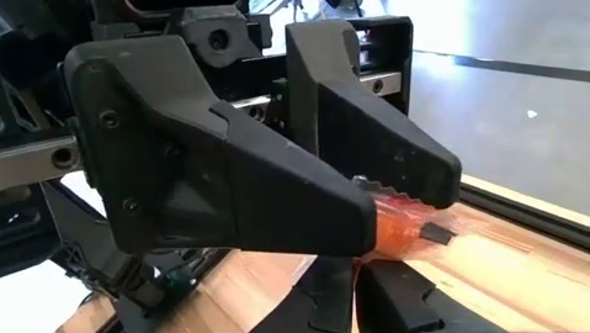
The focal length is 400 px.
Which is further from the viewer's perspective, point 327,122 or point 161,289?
point 161,289

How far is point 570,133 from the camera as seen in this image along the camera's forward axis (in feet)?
5.017

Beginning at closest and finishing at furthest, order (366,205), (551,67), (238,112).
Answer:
(366,205) → (238,112) → (551,67)

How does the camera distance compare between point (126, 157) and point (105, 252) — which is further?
point (105, 252)

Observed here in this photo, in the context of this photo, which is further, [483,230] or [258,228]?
[483,230]

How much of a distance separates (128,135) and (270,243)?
0.158 feet

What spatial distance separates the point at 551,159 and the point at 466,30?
1176 millimetres

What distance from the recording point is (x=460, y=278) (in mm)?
446

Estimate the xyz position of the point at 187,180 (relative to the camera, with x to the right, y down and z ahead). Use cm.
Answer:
(-2.7, 0.4, 10.5)

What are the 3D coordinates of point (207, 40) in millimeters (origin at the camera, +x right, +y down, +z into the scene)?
(-30, -43, 141)

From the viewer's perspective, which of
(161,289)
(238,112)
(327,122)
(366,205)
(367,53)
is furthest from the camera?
(161,289)

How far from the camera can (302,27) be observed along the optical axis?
134mm

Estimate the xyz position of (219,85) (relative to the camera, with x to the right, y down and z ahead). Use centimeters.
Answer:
(-2.6, -2.9, 14.6)

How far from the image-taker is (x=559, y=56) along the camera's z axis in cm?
186.2

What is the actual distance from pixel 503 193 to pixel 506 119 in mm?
1446

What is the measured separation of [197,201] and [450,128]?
192.1 cm

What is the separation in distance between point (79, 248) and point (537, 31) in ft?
7.679

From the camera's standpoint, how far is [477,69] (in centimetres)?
207.2

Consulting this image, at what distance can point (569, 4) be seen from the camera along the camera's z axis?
2099mm

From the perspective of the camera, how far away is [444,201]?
87 mm

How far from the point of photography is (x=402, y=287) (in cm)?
7.3

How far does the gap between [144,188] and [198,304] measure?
54.3 cm

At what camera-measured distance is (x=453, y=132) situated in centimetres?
183.1
